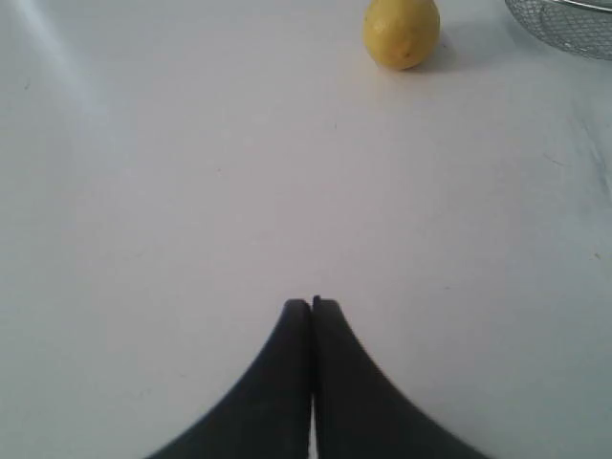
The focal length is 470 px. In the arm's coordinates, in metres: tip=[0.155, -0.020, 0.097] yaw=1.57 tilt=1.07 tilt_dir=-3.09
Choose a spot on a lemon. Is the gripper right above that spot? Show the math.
Lemon: at (400, 28)
Where the gripper would land: (334, 444)
Gap right in the image ≈ 0.057 m
Gap up in the image ≈ 0.247 m
Image right, in the arm's axes = (cos(yaw), sin(yaw)) = (cos(1.57), sin(1.57)) = (0.001, 1.000)
Image up, in the arm's axes = (-sin(yaw), cos(yaw)) = (-1.000, 0.001)
Move = gap right * image right + gap up * image up = 0.057 * (0.001, 1.000) + 0.247 * (-1.000, 0.001) = (-0.247, 0.057) m
New position = tip + move = (0.155, -0.020) + (-0.247, 0.057) = (-0.092, 0.037) m
Length of the move = sqrt((-0.247)^2 + 0.057^2) = 0.253 m
Lined up (within 0.02 m)? 0.253 >= 0.02, so no
